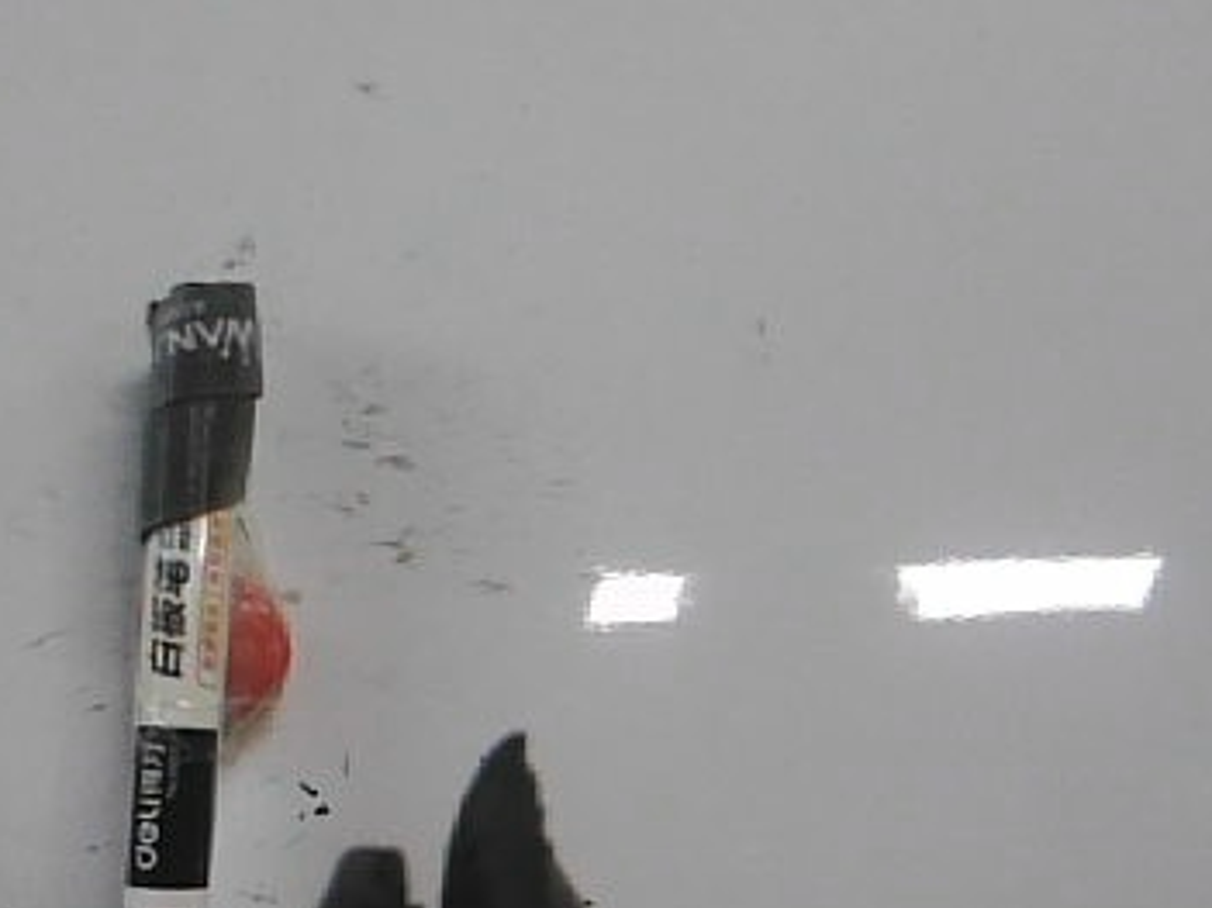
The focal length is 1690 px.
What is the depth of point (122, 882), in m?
0.321
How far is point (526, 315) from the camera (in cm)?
32.8
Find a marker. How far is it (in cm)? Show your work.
Location: (202, 329)
Edges: (134, 672), (227, 676)
Size in the image = sqrt((227 - 134)^2 + (676 - 672)^2) = 93 px
Real size: about 1.6 cm
Distance from the camera = focal length * real size / size in the image = 1690 * 1.6 / 93 = 29.1 cm
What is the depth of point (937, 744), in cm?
31.7
